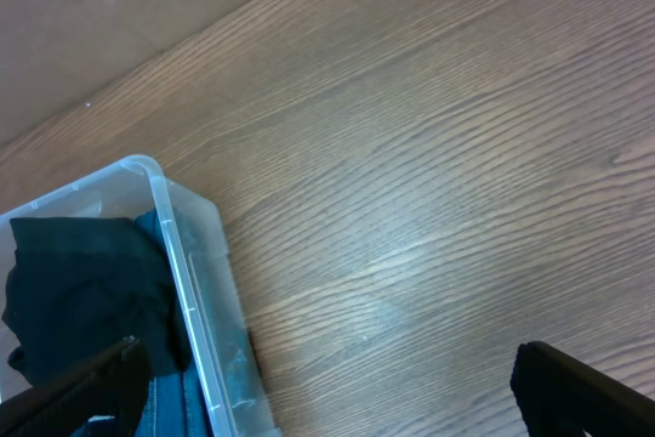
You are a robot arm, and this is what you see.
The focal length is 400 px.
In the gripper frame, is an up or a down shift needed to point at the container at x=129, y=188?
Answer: Down
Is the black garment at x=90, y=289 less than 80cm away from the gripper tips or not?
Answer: Yes
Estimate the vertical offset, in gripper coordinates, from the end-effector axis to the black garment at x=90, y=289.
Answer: Down: 15.1cm
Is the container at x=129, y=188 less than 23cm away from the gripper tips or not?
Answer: No
